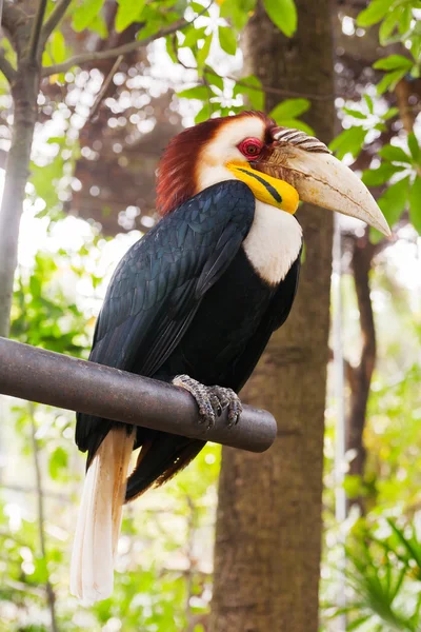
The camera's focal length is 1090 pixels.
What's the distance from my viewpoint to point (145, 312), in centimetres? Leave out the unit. 150.9
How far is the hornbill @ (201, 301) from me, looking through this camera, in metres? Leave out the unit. 1.555
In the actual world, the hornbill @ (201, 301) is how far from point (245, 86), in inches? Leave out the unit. 17.6
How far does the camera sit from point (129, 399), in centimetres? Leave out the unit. 123.1
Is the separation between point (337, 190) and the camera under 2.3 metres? Yep
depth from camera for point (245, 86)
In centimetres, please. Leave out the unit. 180.9
